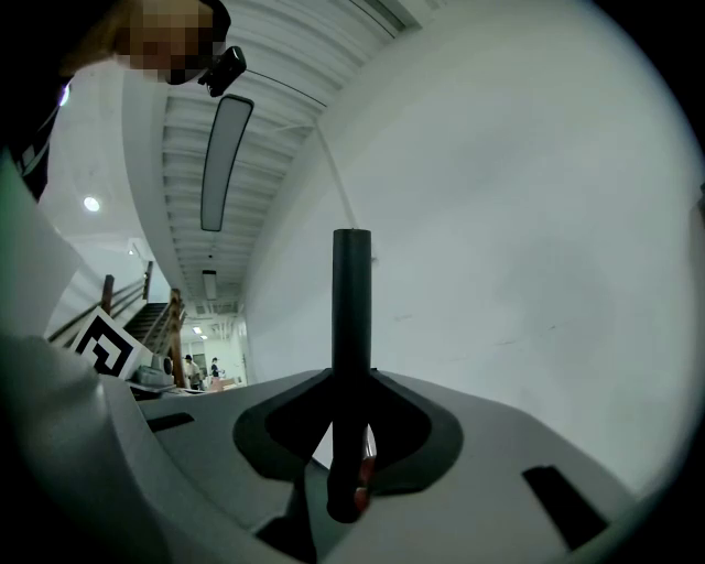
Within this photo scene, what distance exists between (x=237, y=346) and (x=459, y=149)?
18.802 feet

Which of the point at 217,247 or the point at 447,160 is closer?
the point at 447,160

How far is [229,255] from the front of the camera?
2.19m

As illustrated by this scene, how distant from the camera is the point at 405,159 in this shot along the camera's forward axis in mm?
481

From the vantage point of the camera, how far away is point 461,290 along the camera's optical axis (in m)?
0.38

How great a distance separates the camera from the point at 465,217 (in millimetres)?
366

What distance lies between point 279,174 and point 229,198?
58.8 cm

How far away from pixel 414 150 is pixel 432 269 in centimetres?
41.3

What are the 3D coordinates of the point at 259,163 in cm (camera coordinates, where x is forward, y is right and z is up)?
(116.8, -83.0, 107.7)

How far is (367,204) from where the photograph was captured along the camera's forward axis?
0.61m

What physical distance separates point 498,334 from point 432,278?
0.727ft

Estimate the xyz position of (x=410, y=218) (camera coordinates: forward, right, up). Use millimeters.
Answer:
(484, 179, 207)

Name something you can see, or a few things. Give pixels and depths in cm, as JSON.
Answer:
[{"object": "nozzle", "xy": [351, 318], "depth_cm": 9.6}]

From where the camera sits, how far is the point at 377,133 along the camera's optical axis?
0.56m

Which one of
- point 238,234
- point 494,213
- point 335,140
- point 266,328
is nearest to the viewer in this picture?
point 494,213

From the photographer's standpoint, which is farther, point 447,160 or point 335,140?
point 335,140

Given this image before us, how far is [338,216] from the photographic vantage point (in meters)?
0.74

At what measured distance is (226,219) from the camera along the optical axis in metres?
1.59
